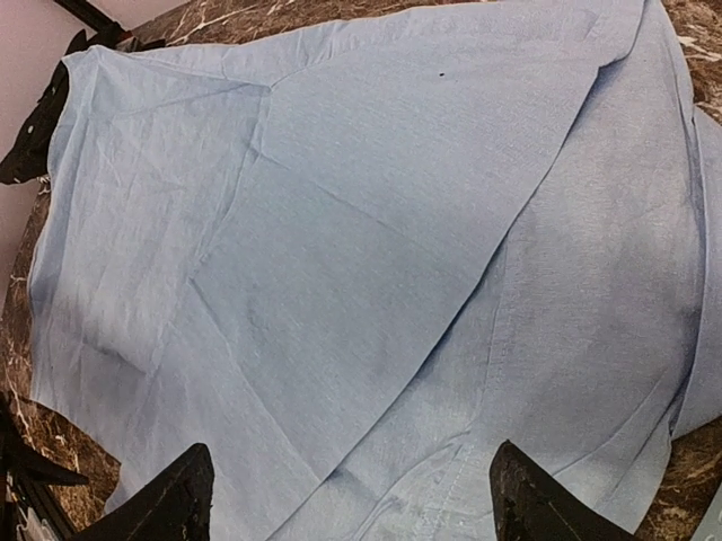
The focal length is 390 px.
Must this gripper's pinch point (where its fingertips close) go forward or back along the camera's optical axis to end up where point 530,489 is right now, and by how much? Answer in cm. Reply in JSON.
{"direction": "back", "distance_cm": 2.5}

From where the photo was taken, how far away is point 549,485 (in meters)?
0.07

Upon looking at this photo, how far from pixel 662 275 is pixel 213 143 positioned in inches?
12.56

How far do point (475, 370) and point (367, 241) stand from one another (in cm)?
9.0

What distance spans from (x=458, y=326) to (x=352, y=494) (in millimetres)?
104

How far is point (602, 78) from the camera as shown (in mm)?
149

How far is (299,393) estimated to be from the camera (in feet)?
0.68

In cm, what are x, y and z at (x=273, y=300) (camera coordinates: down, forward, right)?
(1.7, 23.0, -4.7)

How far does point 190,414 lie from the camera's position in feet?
0.78

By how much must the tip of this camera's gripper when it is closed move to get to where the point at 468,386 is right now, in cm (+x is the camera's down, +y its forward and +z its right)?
(0.0, 7.1, 5.3)

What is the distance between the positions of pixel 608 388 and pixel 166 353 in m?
0.28

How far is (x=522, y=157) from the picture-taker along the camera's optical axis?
170 millimetres

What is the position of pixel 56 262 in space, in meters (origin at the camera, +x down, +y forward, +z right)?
(-0.011, 0.375, -0.356)

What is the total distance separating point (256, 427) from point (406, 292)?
0.392ft

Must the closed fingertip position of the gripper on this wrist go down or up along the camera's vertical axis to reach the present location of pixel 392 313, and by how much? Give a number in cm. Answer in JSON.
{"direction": "up", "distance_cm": 3.0}

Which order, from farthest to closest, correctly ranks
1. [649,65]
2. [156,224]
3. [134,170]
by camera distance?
[134,170] > [156,224] > [649,65]

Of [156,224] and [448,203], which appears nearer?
[448,203]

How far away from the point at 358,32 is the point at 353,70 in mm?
38

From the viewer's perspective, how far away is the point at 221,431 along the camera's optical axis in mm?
223

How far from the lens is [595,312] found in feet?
0.45

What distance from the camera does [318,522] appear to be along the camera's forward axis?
7.27 inches

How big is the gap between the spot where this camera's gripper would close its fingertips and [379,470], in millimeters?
96

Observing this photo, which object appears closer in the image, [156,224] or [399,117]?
[399,117]

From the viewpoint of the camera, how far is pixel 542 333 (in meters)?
0.15

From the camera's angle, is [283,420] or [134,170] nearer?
[283,420]

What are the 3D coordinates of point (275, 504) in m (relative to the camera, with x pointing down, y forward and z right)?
(0.138, 0.198, -0.044)

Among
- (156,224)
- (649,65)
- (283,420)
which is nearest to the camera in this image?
(649,65)
